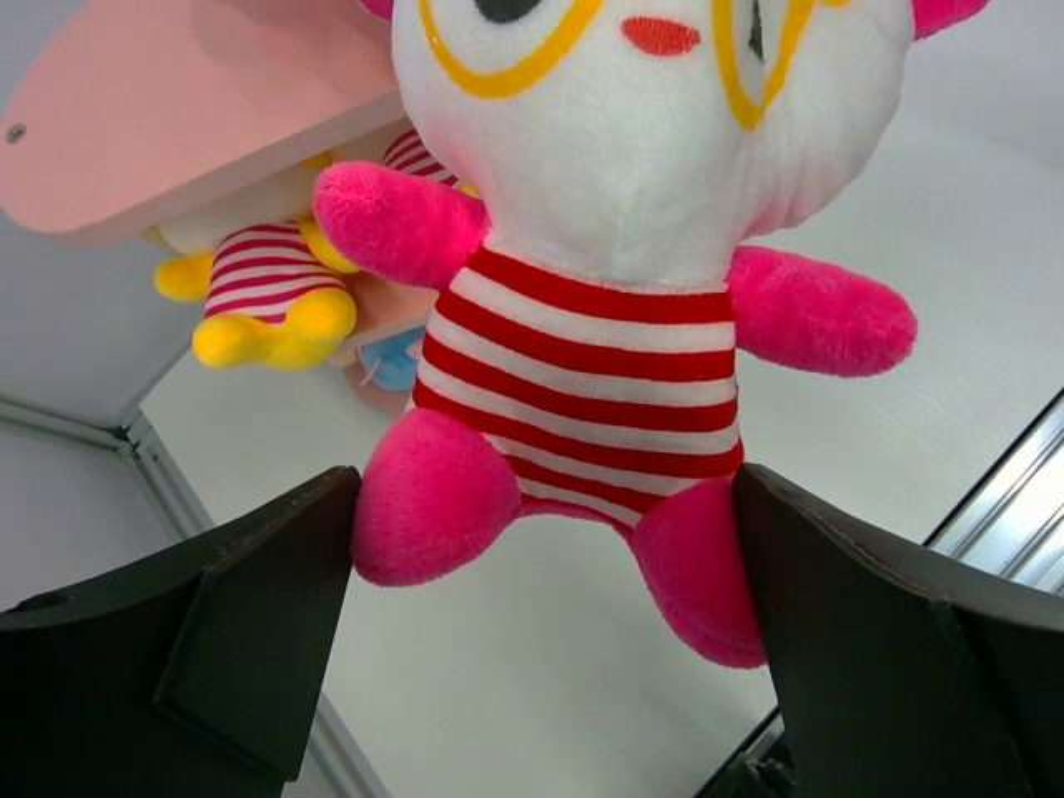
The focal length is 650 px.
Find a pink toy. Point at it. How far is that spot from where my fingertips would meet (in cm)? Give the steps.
Where the fingertips would meet: pixel (544, 483), depth ≈ 14.9 cm
Pink toy: pixel (625, 142), depth ≈ 10.6 cm
Ahead = object depth - fingertip depth = 10.6 - 14.9 = -4.3 cm
Right of the fingertips ≈ 1.3 cm
Down from the fingertips ≈ -6.1 cm
Distance = √(ahead² + right² + down²) = √((-4.3)² + 1.3² + (-6.1)²) = 7.6 cm
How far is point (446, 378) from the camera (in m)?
0.146
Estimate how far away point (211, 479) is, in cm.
70.1
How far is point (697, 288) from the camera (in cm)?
12.8
